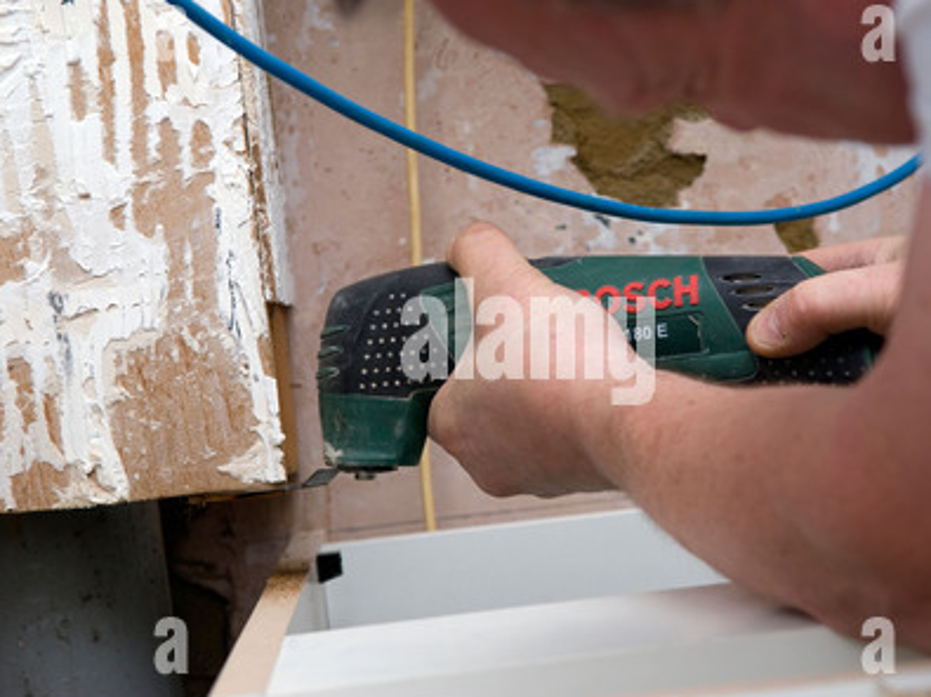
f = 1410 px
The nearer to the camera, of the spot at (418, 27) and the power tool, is the power tool.
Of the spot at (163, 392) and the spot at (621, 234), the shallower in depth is the spot at (163, 392).
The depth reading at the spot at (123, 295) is 77.6 cm.
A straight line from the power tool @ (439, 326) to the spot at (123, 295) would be 20.3 cm long.
